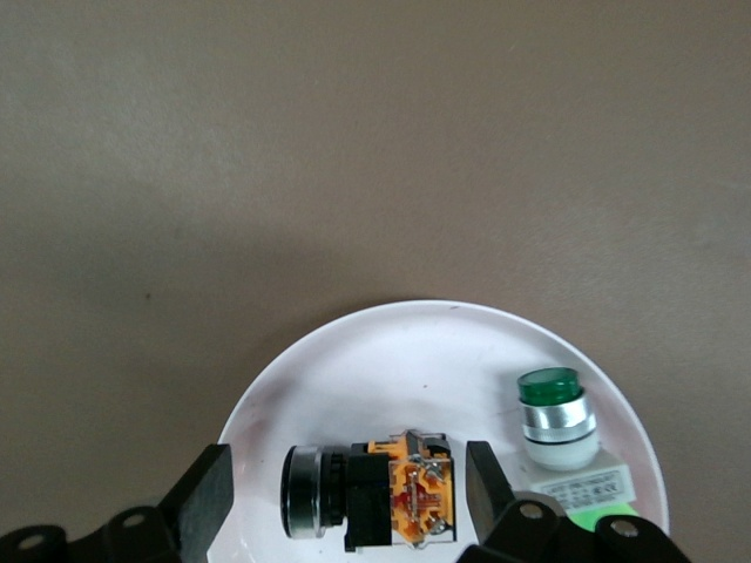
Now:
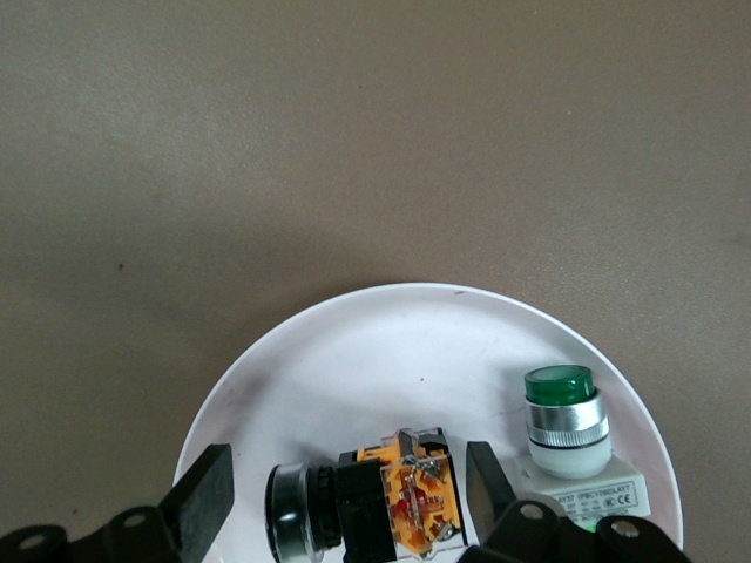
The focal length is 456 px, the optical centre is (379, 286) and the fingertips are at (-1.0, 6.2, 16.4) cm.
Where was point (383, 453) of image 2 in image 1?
[391, 448]
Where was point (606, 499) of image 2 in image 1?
[594, 487]
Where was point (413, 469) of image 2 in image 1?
[418, 467]
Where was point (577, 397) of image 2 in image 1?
[565, 397]
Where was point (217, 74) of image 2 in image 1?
[226, 118]
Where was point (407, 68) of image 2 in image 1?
[399, 103]
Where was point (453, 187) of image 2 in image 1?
[445, 209]
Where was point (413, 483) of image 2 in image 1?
[416, 480]
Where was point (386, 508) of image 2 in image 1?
[389, 498]
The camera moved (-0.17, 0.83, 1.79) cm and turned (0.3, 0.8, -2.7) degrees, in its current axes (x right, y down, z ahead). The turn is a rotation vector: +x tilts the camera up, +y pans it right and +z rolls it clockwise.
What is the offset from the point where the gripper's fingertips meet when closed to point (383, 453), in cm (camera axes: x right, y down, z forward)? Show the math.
Same point in image 1: (391, 448)
Lens distortion: small
With the camera's turn undone = (391, 448) rotated by (-0.3, -0.8, 2.7) degrees = (377, 451)
Disparity in x = 377 − 383 = -6 px, too small to triangulate
Depth ≈ 16.3 cm
Right of the camera = (x − centre x) × depth ÷ focal length = (383 − 379) × 16.3 ÷ 456 = 0.1 cm
Down from the camera = (y − centre y) × depth ÷ focal length = (453 − 286) × 16.3 ÷ 456 = 6.0 cm
From the fingertips = (right, down, depth) − fingertips = (0.1, 6.0, 16.3) − (-1.0, 6.2, 16.4) = (1.1, -0.2, -0.1) cm
Between the fingers? yes
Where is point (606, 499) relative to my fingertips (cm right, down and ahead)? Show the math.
Same point in image 1: (594, 487)
Lens distortion: small
With the camera's turn undone = (594, 487) rotated by (-0.3, -0.8, 2.7) degrees = (577, 498)
Disparity in x = 577 − 606 = -29 px
Pixels from centre = 577 − 379 = 198 px
Depth = (focal length × move right − pixels from centre × move ahead) ÷ disparity = (456 × (-0.17) − 198 × 1.79) ÷ (-29) = (-77.52 − 354.42) ÷ (-29) = -431.94 ÷ (-29) = 14.9 cm
Right of the camera = (x − centre x) × depth ÷ focal length = (606 − 379) × 14.9 ÷ 456 = 7.4 cm
Down from the camera = (y − centre y) × depth ÷ focal length = (499 − 286) × 14.9 ÷ 456 = 7.0 cm
From the fingertips = (right, down, depth) − fingertips = (7.4, 7.0, 14.9) − (-1.0, 6.2, 16.4) = (8.4, 0.8, -1.5) cm
Between the fingers? no
